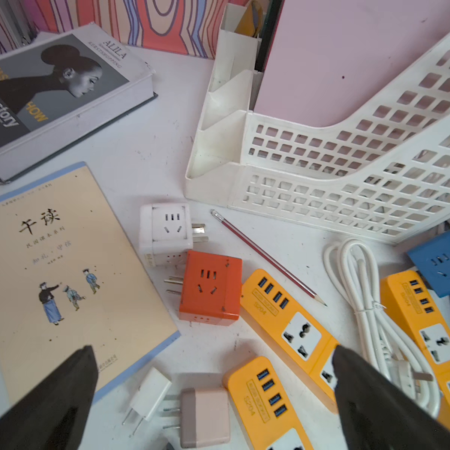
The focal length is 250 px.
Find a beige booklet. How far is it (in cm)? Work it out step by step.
Location: (66, 291)
Edges: (19, 189), (106, 393)
Span in pixels = √((106 - 19)² + (393 - 189)²) = 222 px
Physical span ≈ 26.0 cm
Distance = focal length · physical span / span in pixels = 250 · 26.0 / 222 = 29.3 cm
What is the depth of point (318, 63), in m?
0.27
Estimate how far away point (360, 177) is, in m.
0.27
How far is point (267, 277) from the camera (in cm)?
29.2
